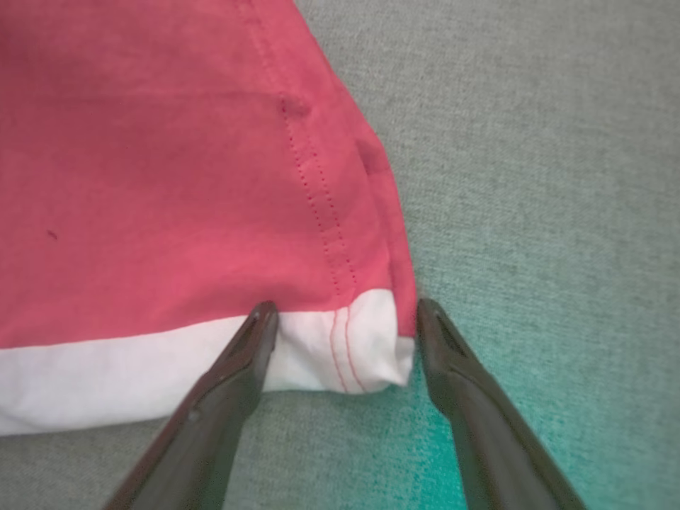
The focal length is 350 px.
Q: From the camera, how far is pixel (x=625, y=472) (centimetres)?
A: 8.5
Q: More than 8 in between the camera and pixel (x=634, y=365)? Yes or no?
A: no
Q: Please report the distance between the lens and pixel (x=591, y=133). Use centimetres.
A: 11.8
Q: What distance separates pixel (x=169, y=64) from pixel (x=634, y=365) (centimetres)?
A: 15.6
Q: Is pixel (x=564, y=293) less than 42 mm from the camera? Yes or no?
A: no
